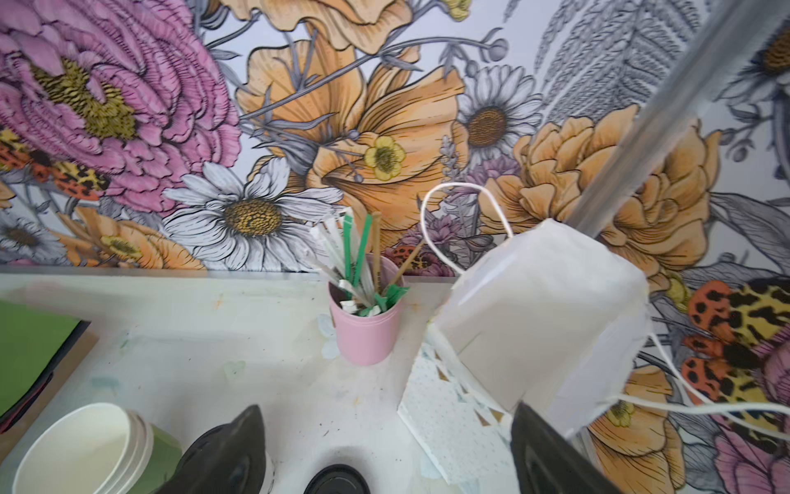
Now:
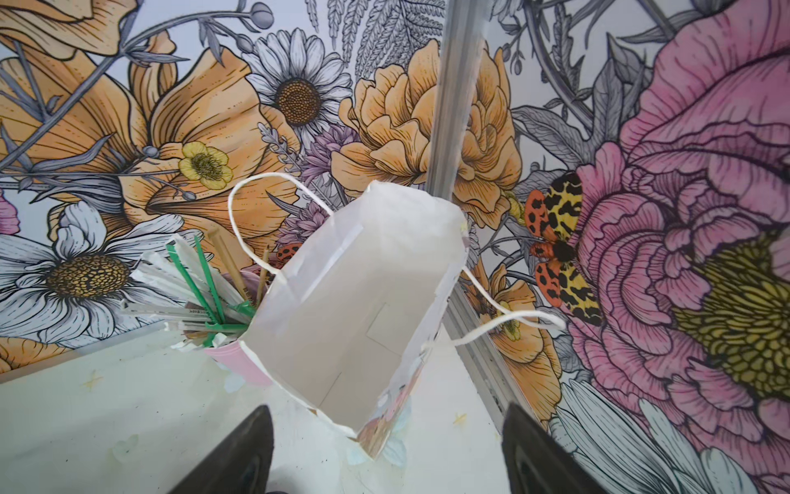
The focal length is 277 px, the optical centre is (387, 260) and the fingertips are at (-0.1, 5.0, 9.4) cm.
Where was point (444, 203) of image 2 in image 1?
[623, 262]
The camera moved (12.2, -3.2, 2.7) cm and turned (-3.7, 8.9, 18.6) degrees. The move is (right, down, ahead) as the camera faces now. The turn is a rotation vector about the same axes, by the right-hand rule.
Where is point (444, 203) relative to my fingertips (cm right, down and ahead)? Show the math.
Match in image 1: (623, 262)
Lens distortion: small
Corrected for the turn = (623, 262) rotated by (3.7, -8.9, -18.6) degrees = (546, 183)
Shift in x = 546 − 444 = 102 px
Pixels from centre = 546 − 387 = 159 px
Depth = (focal length × move right − pixels from centre × move ahead) / shift = (277 × 12.2 − 159 × 2.7) / 102 = (3379.4 − 429.3) / 102 = 2950.1 / 102 = 28.9 cm
Right of the camera ≈ 6.0 cm
Down from the camera ≈ -5.6 cm
From the fingertips = (right, down, depth) − fingertips = (6.0, -5.6, 28.9) − (-0.1, 5.0, 9.4) = (6.1, -10.6, 19.5) cm
Would the fingertips close on that exact spot? no
